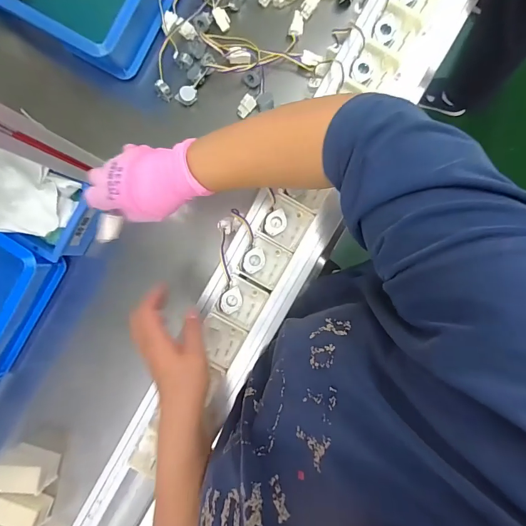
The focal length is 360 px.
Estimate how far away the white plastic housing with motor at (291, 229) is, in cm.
42.2
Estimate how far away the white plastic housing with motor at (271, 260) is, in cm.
42.7
